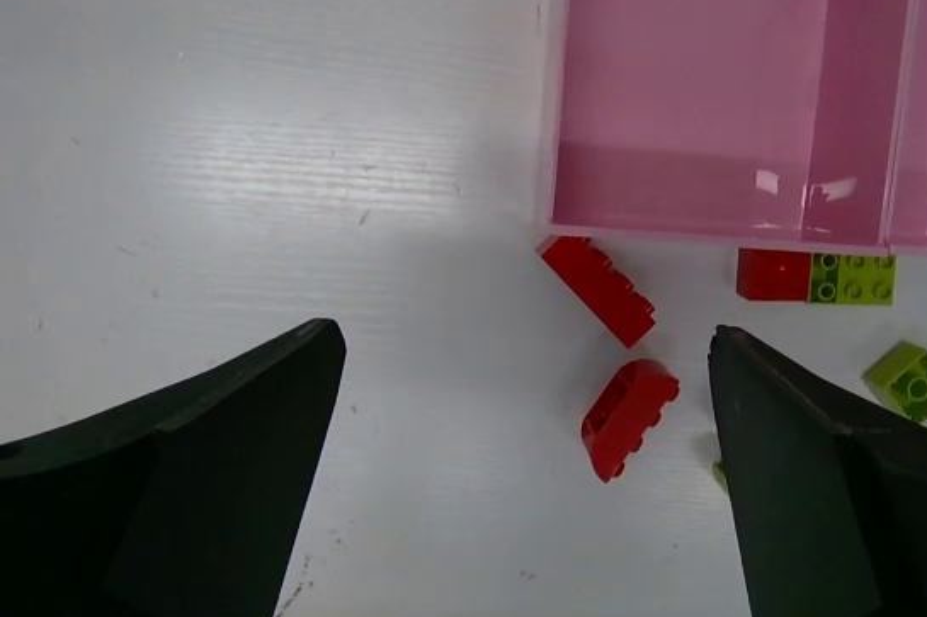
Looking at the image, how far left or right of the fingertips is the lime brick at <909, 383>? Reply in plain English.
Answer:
From here, 20.0 centimeters right.
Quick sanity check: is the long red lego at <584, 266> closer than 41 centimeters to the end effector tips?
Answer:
Yes.
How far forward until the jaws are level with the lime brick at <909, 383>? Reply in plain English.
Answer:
The lime brick at <909, 383> is 9.5 centimeters ahead.
